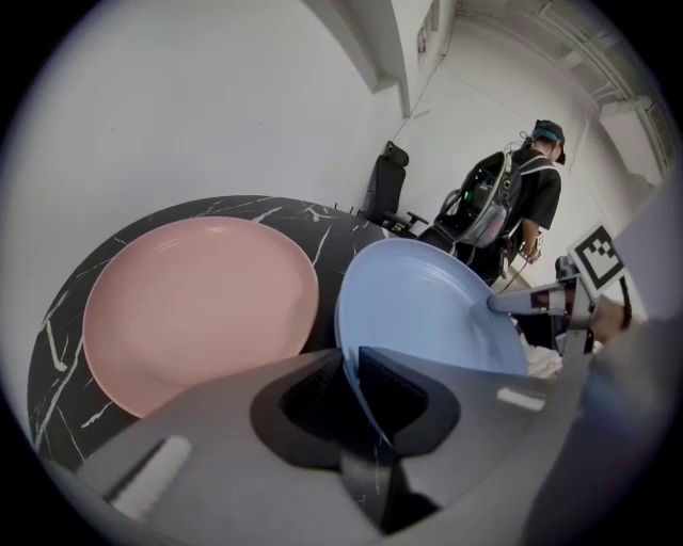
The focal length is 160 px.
Prompt: Say whether the surface at 208,190 sits closer to the lens than the surface at 345,179 does. Yes or no?
Response: yes

Prompt: Say whether the surface at 459,320 sits closer to the lens than the surface at 465,161 does. Yes or no?
Response: yes

Prompt: Say whether the surface at 477,316 sits closer to the lens than the surface at 258,175 does. Yes or no?
Response: yes

Prompt: Give me the direct distance from the surface at 465,161 to the surface at 260,220.
Response: about 1791 mm

